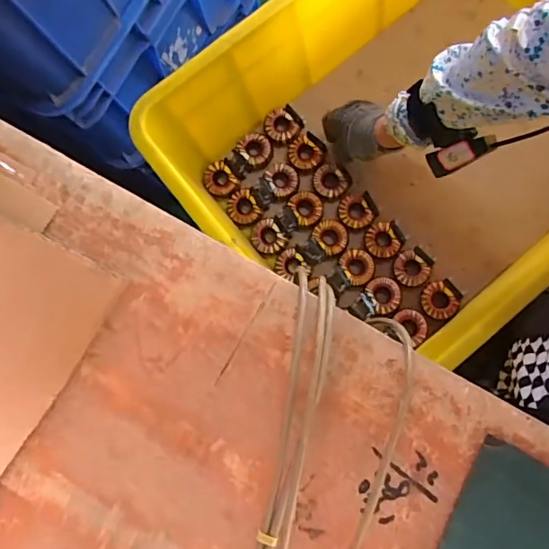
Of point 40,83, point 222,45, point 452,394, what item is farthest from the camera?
point 40,83

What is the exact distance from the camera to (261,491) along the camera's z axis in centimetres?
21.3

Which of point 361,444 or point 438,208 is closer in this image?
point 361,444

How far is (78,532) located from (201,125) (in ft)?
1.641

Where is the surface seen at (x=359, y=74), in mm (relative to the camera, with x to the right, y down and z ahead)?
(121, -283, 675)

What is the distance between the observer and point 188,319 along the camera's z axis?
231 mm

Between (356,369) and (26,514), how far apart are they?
147 millimetres

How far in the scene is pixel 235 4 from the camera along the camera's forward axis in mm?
815

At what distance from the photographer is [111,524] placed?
0.222m

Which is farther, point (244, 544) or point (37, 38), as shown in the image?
point (37, 38)

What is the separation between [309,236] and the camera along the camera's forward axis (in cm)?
66.0

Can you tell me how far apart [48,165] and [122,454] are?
0.138 m

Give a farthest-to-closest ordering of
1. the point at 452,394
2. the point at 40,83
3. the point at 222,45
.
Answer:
the point at 40,83
the point at 222,45
the point at 452,394

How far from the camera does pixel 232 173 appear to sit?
0.687m

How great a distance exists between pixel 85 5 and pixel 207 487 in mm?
562

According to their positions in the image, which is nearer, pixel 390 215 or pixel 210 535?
pixel 210 535

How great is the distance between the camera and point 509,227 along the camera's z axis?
0.631m

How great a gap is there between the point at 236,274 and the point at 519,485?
5.77 inches

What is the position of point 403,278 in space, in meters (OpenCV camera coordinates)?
(0.169, 0.004, 0.632)

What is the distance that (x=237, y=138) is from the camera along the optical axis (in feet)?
2.301

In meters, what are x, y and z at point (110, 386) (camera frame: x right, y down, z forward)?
(-0.068, 0.047, 0.231)

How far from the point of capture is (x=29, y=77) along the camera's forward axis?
58.3 cm

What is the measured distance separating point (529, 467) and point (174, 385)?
0.496ft
